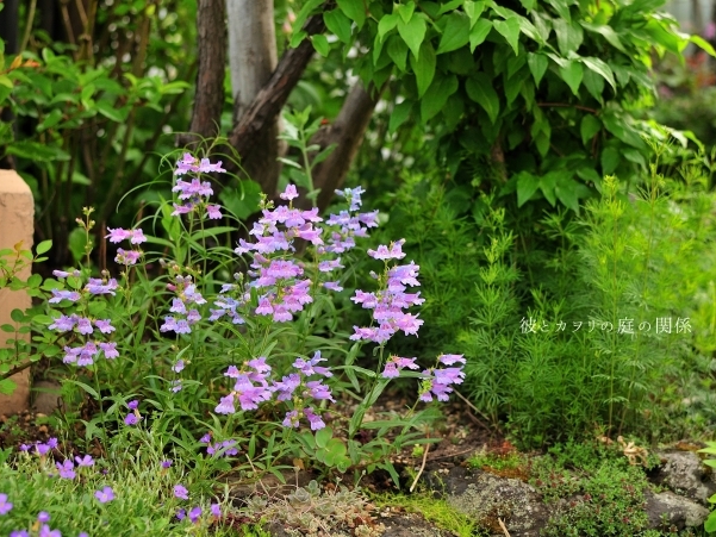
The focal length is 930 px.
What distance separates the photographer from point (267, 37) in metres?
3.60

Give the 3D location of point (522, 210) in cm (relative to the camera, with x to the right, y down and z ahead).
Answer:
(59, -21, 333)

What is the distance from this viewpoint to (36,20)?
448cm

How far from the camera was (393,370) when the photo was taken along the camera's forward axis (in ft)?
7.95

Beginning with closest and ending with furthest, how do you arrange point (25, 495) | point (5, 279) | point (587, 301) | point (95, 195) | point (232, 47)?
point (25, 495) < point (5, 279) < point (587, 301) < point (232, 47) < point (95, 195)

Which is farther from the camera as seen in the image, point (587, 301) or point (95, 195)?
point (95, 195)

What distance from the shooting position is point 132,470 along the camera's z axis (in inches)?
97.2

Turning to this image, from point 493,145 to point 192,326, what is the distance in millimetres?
1425

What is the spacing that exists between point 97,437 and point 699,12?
993cm

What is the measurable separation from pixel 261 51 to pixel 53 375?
144cm

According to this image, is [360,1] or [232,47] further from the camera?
[232,47]

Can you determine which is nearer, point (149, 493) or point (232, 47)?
point (149, 493)

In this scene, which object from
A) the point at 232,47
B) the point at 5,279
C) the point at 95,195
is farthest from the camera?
the point at 95,195

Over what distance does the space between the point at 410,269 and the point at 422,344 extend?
0.95m

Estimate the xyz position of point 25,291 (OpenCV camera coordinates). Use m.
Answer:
(-1.05, 0.07, 2.93)

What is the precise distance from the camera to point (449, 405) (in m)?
3.30

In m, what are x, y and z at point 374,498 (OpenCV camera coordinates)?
(0.05, 0.66, 2.65)

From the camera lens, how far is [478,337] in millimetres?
2906

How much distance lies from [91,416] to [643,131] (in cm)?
216

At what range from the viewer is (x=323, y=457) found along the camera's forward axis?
2534 millimetres

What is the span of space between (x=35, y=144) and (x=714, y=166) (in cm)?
248

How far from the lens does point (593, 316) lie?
9.71 feet

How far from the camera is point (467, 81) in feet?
10.4
